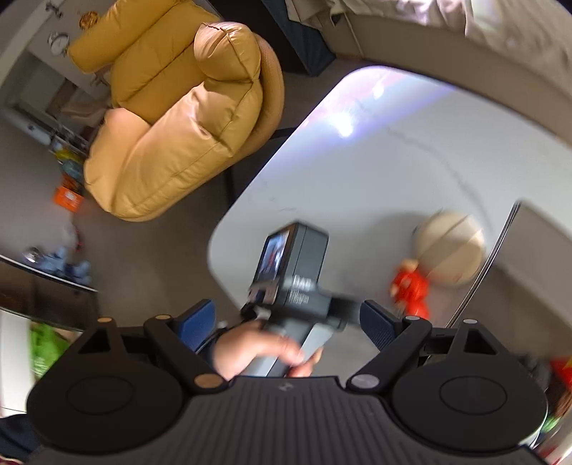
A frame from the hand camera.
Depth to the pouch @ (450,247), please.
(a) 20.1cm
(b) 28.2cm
(b)

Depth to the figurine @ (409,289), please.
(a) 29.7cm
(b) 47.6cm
(a)

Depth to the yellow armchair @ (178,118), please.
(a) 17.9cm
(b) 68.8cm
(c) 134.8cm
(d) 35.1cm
(b)

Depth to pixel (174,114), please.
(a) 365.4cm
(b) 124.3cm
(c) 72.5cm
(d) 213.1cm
(c)

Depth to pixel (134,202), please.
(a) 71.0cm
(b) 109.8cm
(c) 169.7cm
(a)

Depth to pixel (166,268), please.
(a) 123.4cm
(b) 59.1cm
(a)

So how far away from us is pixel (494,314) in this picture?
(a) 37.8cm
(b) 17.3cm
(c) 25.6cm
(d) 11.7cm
(c)

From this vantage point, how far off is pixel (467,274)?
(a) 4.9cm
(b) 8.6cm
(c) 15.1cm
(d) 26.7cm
(d)

